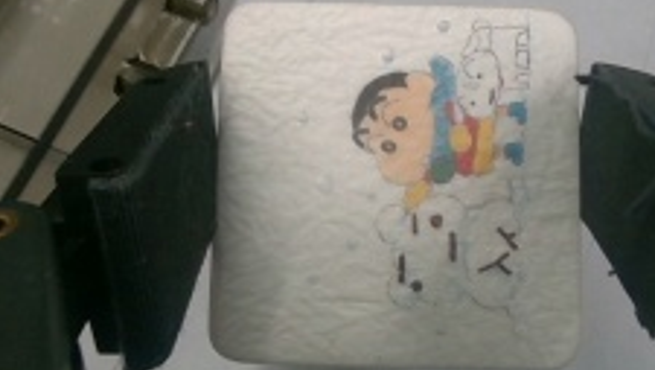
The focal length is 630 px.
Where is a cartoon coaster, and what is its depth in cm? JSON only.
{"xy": [394, 246], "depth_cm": 9.0}
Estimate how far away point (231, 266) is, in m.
0.091
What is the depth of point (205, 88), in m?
0.092
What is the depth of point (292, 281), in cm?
9.1
